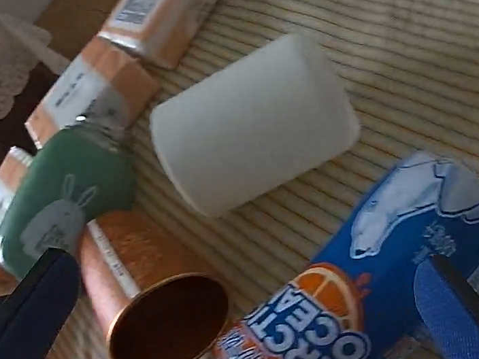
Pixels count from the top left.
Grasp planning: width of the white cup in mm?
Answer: 68 mm
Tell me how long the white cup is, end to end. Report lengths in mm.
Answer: 99 mm
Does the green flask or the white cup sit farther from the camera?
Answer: The green flask
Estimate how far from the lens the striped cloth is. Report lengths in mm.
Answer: 235 mm
